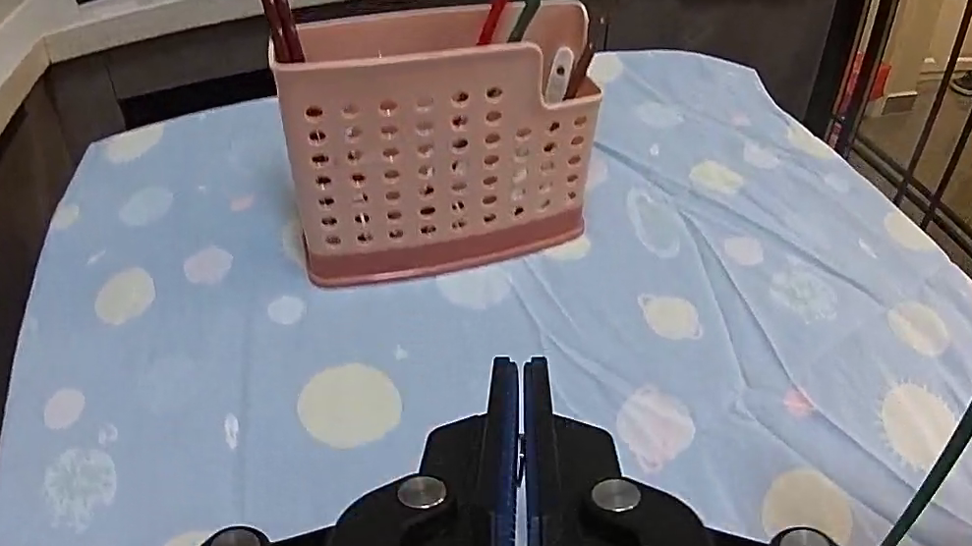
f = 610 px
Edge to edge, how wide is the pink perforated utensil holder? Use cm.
17.7 centimetres
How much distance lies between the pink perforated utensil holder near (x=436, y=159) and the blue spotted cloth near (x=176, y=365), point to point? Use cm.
19.2 centimetres
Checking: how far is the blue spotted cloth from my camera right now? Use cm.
29.7 centimetres
